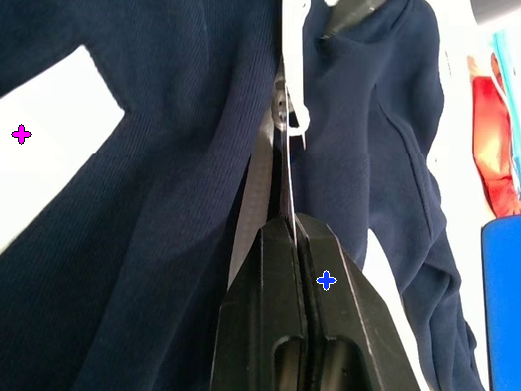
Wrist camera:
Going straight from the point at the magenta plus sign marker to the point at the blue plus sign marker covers 0.07 meters.
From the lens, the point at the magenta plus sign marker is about 0.07 meters away.
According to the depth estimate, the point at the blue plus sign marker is 0.07 meters from the camera.
